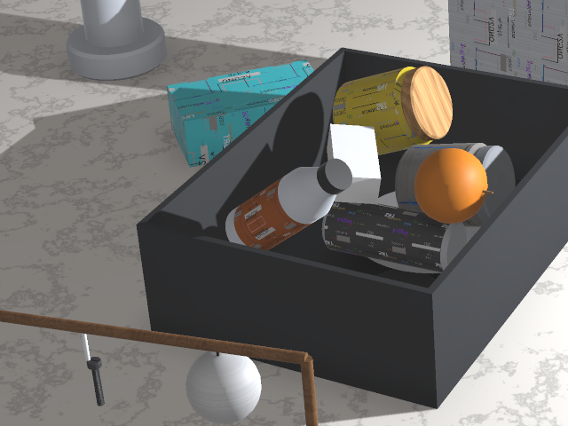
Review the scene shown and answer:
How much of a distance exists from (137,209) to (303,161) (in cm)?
18.4

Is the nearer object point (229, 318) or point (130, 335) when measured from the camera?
point (130, 335)

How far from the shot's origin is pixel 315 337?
5.219 feet

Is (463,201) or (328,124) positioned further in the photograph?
(328,124)

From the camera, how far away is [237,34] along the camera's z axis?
2266 millimetres

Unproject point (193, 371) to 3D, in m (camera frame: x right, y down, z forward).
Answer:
(-0.068, 0.118, 1.326)

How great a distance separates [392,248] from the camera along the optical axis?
1.701 meters

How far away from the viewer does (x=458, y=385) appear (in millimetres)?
1586

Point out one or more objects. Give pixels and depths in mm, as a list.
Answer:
- block (358, 160): 1736 mm
- ball (223, 387): 1310 mm

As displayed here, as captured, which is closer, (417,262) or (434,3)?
(417,262)

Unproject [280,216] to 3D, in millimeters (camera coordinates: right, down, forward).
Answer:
(-4, 4, 1624)

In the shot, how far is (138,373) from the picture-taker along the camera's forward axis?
1641 mm

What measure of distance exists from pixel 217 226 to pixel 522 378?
350mm

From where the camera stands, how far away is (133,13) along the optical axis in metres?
2.173

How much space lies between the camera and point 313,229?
1831mm

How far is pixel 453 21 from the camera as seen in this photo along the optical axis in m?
2.009

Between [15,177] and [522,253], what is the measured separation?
61.5cm

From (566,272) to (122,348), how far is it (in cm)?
43.4
